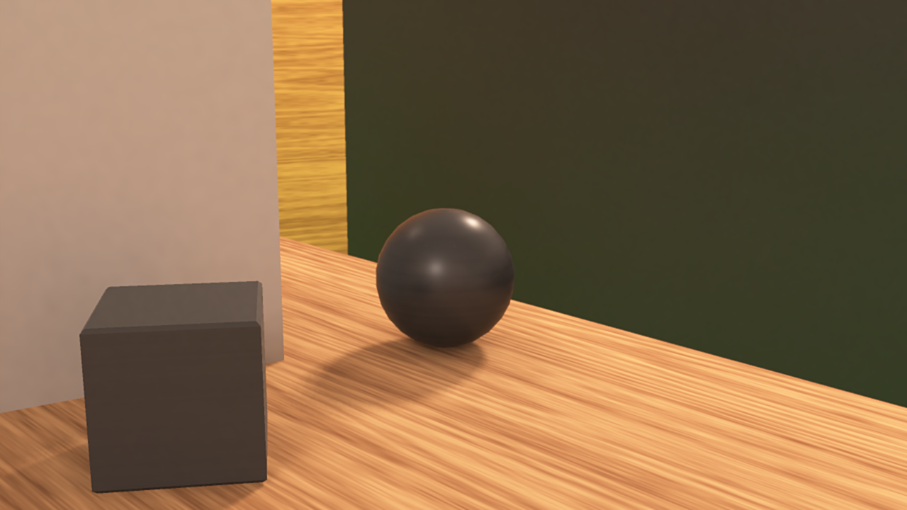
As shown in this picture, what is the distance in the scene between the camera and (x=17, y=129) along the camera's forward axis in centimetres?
31.2

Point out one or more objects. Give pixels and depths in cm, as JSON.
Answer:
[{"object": "cube", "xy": [176, 387], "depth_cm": 26.7}]

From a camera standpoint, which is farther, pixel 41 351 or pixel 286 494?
pixel 41 351

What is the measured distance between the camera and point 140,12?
32.4 centimetres

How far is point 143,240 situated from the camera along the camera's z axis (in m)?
0.338

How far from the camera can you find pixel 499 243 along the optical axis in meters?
0.375

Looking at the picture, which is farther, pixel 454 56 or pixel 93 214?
pixel 454 56

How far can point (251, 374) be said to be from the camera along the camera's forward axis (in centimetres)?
26.9

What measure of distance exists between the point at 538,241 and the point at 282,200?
6.948 ft

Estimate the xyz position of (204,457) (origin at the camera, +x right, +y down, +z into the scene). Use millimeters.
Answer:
(-63, 51, 272)

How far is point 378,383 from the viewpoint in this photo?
350mm

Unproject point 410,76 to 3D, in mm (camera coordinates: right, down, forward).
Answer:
(-41, -170, 1023)

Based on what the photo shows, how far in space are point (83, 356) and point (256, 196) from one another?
0.107m

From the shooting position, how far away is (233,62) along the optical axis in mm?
343

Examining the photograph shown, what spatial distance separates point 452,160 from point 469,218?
0.627 metres

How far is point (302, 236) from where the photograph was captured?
3021mm

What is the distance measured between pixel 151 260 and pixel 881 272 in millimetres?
522

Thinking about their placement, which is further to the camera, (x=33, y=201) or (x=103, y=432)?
(x=33, y=201)
